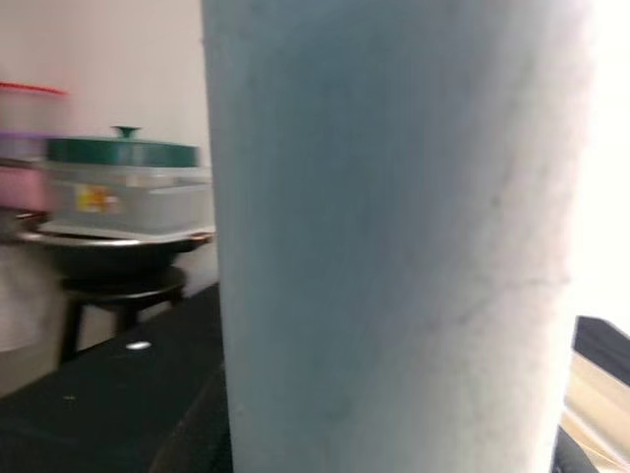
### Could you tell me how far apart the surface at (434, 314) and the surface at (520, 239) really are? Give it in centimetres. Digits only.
1.6

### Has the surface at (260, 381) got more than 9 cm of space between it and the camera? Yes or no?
no

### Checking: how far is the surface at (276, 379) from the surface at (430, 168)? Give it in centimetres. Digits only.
3.9

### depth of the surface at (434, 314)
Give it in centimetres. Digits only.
5.5

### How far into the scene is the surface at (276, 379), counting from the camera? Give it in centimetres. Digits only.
6.2

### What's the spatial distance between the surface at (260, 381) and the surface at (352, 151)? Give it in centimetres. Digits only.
3.9

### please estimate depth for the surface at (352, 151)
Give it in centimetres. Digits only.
5.1

